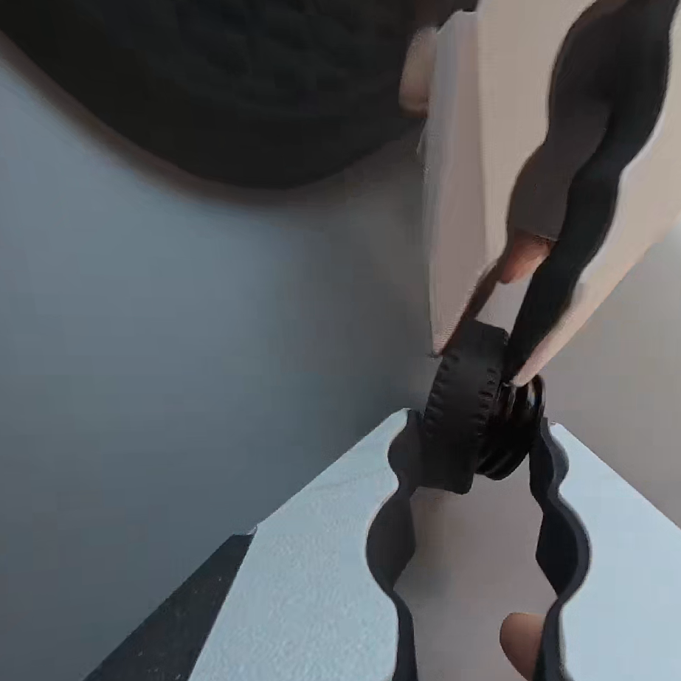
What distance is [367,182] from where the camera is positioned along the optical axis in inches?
8.12

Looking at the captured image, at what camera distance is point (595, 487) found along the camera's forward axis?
0.10 m

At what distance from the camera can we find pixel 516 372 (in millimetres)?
135

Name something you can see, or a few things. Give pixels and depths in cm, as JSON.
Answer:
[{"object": "black grooved wheel hub", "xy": [476, 409], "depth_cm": 12.9}, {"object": "grey desk", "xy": [4, 382], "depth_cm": 14.7}]

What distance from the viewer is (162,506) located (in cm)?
14.1

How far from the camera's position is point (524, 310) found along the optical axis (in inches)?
5.48

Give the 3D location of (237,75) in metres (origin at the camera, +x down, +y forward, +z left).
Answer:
(-0.064, 0.184, 0.021)

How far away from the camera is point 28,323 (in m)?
0.15

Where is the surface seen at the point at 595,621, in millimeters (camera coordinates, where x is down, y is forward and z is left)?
(37, 67, -34)

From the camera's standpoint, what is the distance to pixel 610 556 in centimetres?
7.9

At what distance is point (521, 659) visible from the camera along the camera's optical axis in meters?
0.14
